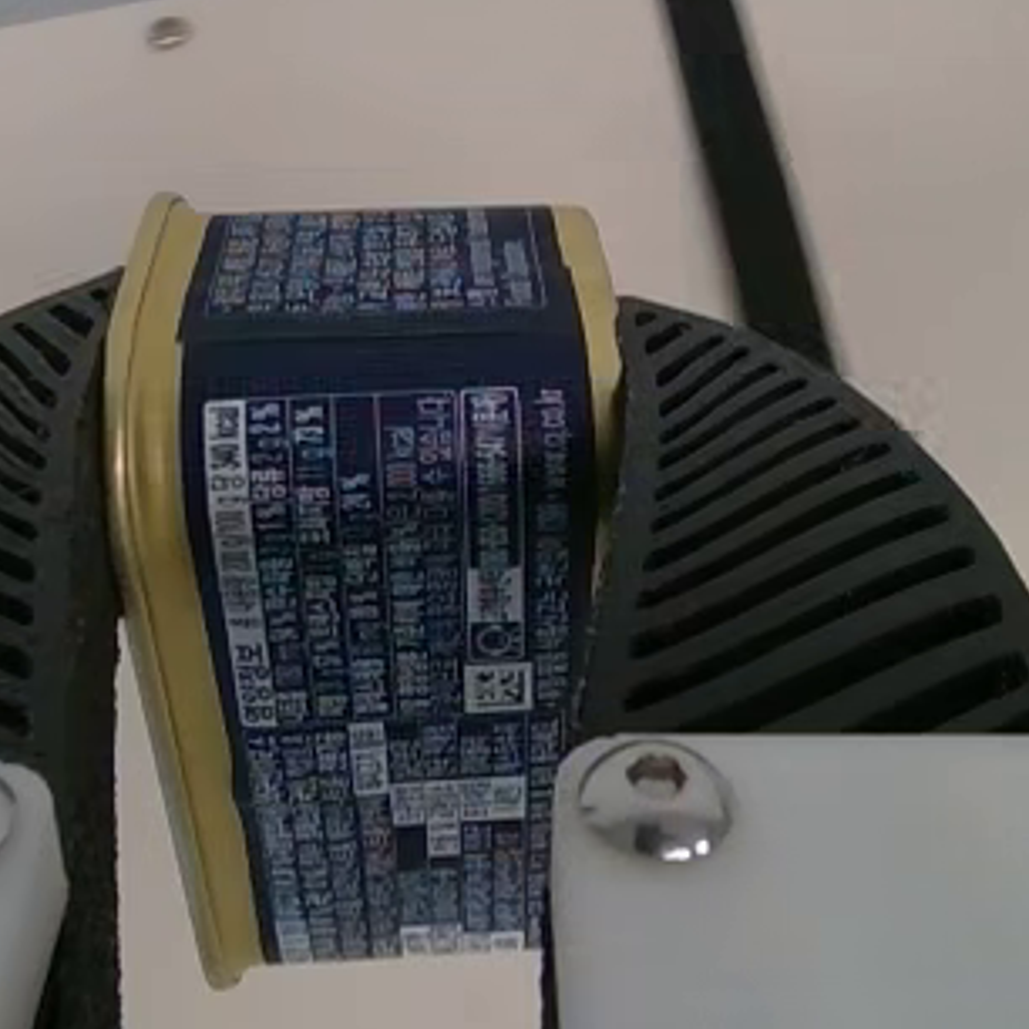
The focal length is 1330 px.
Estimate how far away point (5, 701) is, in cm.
7.7
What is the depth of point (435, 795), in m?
0.12
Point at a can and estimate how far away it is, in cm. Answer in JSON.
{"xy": [354, 398], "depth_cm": 10.9}
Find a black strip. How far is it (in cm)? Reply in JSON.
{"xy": [751, 203], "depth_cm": 38.0}
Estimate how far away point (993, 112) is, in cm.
38.5
